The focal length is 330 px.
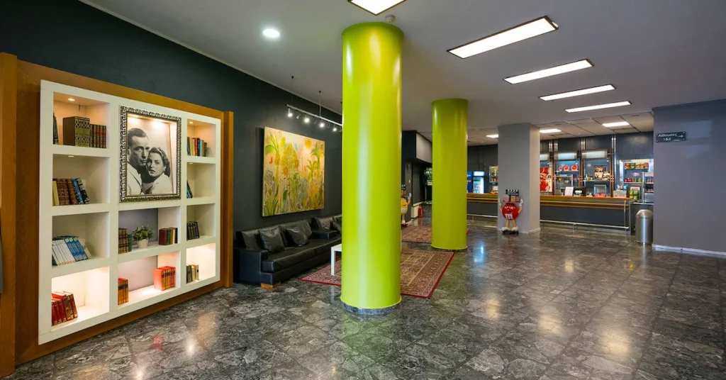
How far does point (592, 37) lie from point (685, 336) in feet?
11.8

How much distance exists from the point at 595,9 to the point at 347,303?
4350 millimetres

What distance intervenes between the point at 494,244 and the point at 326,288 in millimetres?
5274

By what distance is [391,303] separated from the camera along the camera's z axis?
4.02m

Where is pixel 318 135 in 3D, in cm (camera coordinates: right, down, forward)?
(-106, -132, 786)

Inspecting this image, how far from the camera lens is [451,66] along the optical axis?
17.5 ft

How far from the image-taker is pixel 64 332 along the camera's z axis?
120 inches

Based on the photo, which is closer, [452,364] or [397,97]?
[452,364]

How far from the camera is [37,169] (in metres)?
2.96

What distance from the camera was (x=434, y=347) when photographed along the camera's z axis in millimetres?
3119

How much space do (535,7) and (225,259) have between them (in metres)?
5.10

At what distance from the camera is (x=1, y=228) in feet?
8.76

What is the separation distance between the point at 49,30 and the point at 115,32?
2.15 feet

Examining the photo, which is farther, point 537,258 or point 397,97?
point 537,258

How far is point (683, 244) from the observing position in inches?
298

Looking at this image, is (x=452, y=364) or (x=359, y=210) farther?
(x=359, y=210)

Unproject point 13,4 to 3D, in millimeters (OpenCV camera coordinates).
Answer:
(-3248, -1725, 3047)

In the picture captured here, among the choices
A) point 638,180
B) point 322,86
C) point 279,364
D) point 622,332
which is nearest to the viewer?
point 279,364

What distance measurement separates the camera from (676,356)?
3.00 metres

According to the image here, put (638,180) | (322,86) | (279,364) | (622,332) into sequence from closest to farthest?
(279,364) < (622,332) < (322,86) < (638,180)

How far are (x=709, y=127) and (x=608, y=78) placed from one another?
367 centimetres

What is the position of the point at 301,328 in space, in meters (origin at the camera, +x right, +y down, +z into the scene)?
(-0.66, 1.49, 3.52)

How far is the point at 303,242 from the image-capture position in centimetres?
629
